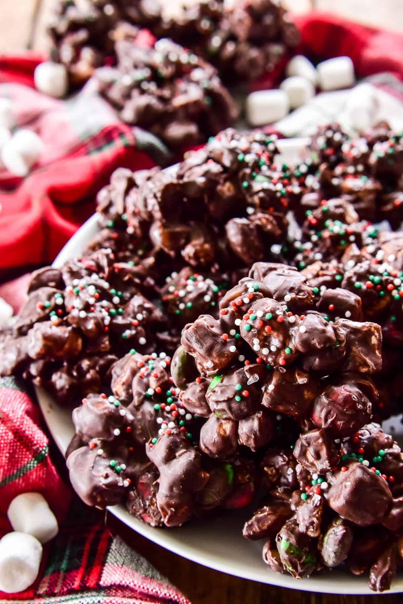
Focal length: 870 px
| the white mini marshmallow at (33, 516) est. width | 1.0cm |
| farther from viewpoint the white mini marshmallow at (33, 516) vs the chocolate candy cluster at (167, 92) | the chocolate candy cluster |
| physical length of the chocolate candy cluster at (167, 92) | 4.9cm |
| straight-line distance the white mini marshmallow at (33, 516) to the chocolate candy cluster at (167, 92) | 15.5cm |
